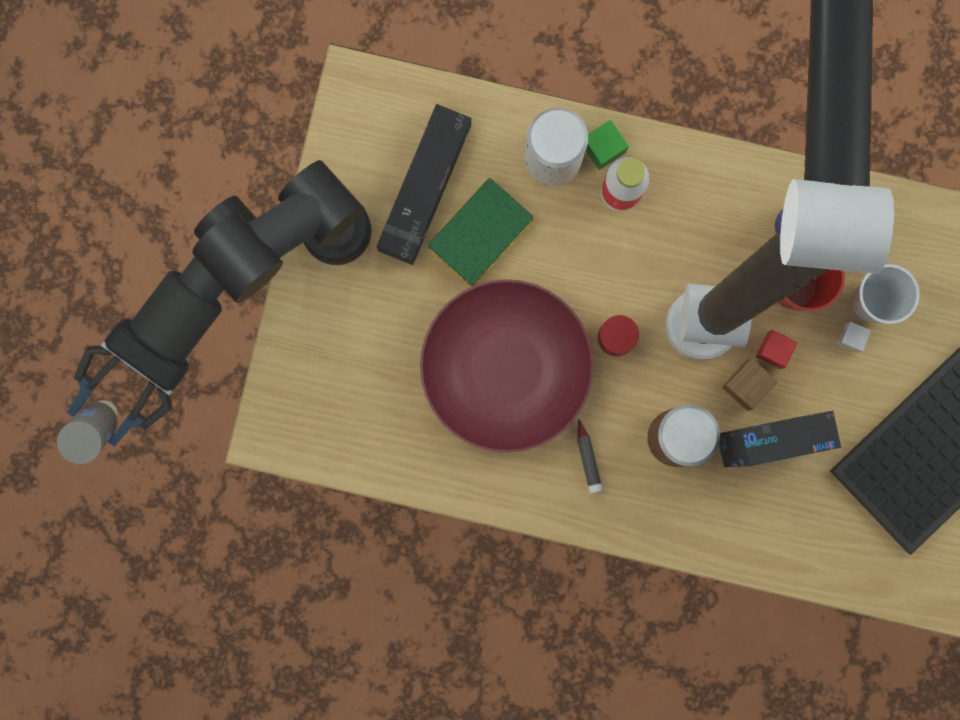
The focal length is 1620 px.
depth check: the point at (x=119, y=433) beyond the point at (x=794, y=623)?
no
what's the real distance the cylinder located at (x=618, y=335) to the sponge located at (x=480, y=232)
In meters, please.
0.2
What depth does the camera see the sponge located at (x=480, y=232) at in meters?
1.8
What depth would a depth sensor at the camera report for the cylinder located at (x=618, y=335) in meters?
1.8
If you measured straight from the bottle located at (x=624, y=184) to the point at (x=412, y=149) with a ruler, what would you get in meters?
0.3
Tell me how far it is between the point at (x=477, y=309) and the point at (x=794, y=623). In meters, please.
1.2
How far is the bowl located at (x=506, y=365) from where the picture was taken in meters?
1.9
